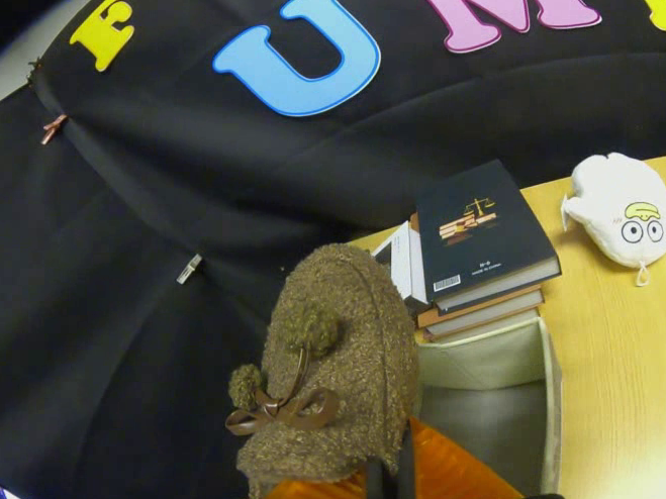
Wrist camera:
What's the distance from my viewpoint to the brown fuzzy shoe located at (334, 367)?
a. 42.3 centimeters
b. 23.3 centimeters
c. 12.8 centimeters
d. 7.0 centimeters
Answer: c. 12.8 centimeters
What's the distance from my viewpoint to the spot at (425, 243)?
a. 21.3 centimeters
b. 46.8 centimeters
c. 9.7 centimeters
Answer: b. 46.8 centimeters
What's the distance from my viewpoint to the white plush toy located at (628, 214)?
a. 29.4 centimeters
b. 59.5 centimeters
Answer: a. 29.4 centimeters
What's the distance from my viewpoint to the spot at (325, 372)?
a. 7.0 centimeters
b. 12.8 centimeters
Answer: b. 12.8 centimeters
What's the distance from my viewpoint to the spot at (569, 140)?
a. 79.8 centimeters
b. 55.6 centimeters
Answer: b. 55.6 centimeters
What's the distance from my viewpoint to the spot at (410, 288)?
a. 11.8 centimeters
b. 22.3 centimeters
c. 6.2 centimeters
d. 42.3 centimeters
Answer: d. 42.3 centimeters
